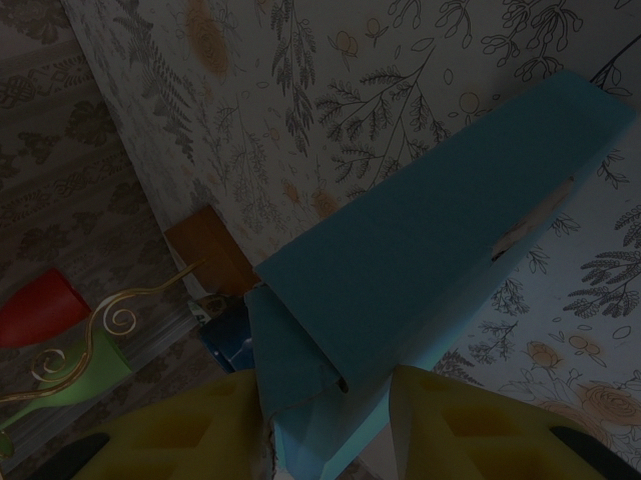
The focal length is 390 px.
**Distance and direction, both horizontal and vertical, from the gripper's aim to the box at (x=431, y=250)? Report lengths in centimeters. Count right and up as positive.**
+2.3, +3.3

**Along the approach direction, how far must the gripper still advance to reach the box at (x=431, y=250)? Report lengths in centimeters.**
0.8

